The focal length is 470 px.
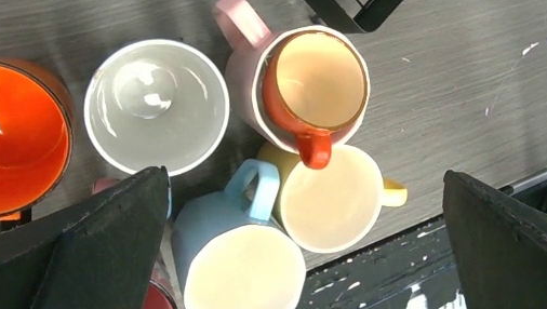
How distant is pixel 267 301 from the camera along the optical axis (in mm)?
324

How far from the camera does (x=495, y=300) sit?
4.15 inches

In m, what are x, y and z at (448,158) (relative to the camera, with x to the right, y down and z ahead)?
(0.189, 0.004, 0.491)

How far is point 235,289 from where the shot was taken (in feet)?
1.028

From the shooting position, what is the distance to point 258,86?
0.284m

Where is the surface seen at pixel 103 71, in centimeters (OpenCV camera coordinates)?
(-9.3, -4.6, 26.2)

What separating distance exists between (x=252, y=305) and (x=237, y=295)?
0.54 inches

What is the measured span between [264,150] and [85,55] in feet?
0.491

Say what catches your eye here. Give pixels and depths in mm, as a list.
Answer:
- yellow mug [330, 199]: 335 mm
- light blue mug [238, 276]: 312 mm
- pink mug [241, 65]: 306 mm

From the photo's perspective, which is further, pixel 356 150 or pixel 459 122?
pixel 459 122

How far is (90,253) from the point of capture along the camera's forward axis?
0.102 meters

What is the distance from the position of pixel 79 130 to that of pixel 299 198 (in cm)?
17.4

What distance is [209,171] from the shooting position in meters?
0.403

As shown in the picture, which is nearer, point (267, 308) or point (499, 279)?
point (499, 279)

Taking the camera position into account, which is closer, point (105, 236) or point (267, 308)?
point (105, 236)

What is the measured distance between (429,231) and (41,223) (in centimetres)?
46.4

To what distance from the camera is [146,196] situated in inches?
5.26

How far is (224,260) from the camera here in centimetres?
30.6
